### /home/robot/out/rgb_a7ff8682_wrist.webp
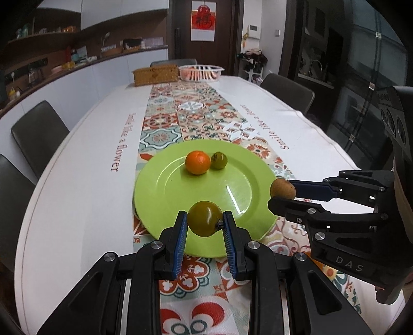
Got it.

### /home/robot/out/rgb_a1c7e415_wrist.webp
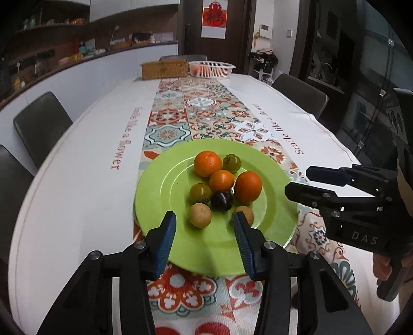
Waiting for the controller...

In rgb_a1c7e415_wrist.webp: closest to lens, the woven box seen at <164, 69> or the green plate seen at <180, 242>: The green plate
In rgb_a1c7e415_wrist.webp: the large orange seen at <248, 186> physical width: 3.2cm
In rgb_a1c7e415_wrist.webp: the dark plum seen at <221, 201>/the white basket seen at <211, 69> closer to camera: The dark plum
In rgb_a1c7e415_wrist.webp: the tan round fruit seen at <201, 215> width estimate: 2.4cm
